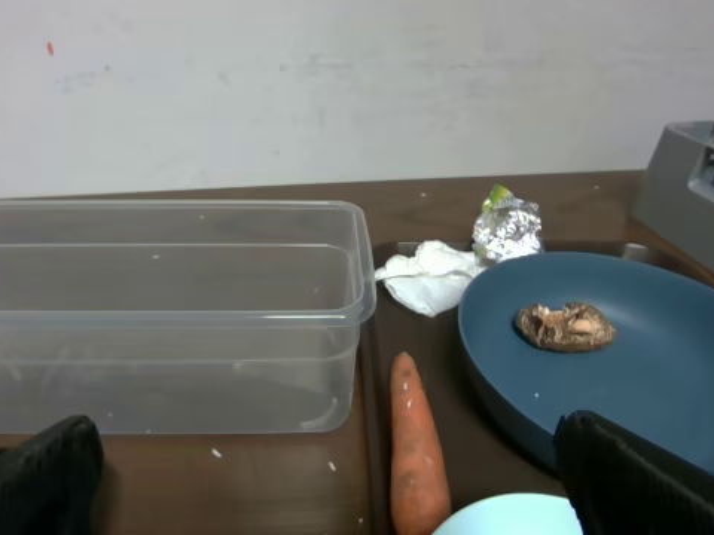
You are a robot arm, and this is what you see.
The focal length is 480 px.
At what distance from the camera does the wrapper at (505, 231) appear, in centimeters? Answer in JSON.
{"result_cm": 44.0}

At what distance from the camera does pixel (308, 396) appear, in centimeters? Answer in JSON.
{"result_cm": 27.0}

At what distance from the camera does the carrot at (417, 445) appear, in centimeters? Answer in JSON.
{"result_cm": 25.2}

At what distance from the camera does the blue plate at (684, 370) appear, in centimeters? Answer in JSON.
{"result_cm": 33.6}

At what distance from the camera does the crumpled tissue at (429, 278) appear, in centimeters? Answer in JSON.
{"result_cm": 40.0}

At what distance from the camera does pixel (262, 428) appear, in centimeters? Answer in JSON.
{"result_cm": 28.3}

